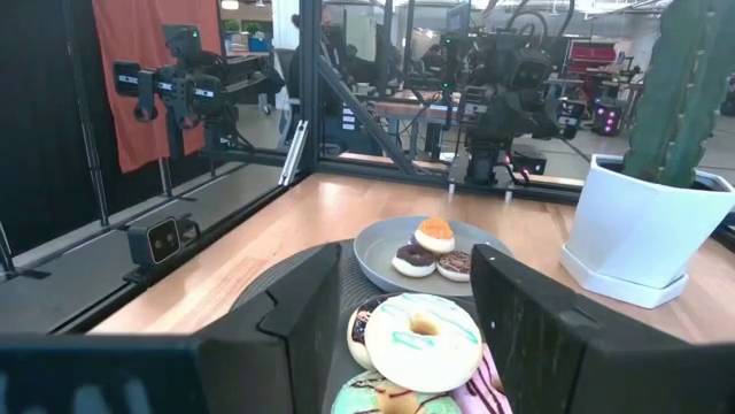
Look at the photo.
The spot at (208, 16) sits 234 cm from the camera.
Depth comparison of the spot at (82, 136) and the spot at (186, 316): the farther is the spot at (82, 136).
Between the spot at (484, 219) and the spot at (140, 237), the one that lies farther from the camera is the spot at (484, 219).
